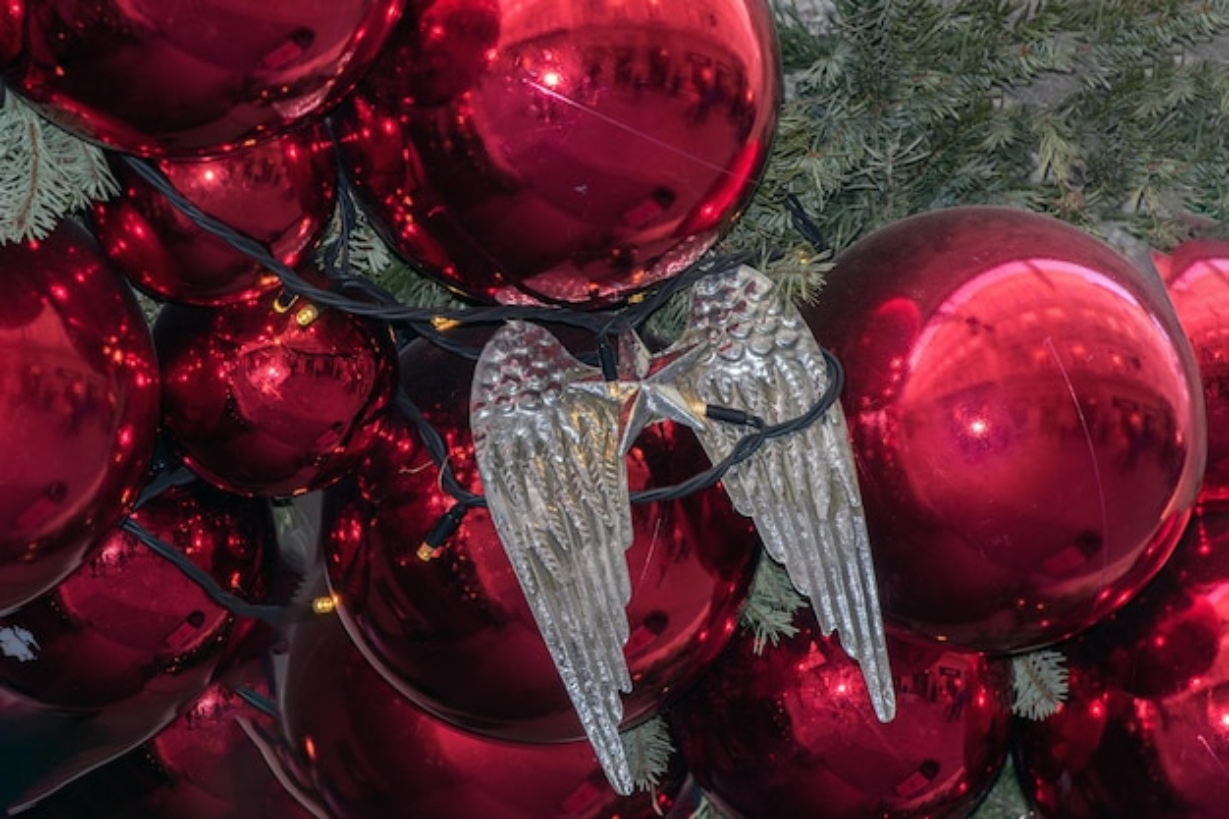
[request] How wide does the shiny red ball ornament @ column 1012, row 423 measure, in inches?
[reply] 6.7
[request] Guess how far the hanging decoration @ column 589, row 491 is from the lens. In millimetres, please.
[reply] 1030
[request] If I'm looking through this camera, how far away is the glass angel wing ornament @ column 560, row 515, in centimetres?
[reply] 102.9
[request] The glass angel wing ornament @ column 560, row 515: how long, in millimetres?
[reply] 182
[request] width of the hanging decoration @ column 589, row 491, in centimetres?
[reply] 14.2
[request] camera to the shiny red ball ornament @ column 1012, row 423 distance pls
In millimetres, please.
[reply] 1039
